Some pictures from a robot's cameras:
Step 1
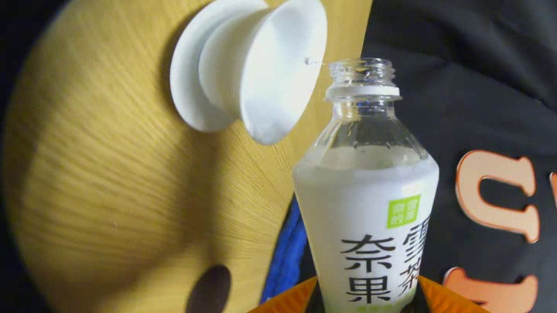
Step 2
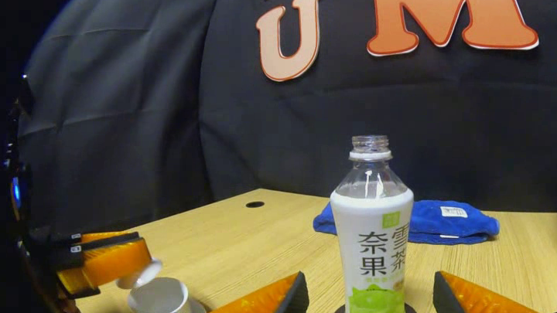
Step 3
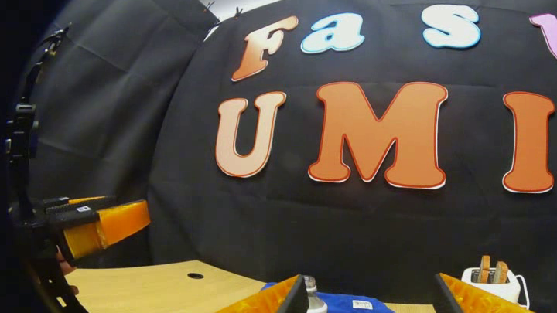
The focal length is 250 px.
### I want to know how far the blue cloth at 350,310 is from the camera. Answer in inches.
16.4

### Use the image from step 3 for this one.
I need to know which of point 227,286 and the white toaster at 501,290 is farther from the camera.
point 227,286

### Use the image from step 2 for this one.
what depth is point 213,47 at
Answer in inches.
32.4

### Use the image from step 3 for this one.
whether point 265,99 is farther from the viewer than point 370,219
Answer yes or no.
yes

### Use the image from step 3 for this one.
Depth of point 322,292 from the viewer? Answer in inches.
21.3

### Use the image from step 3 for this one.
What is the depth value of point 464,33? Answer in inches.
18.7

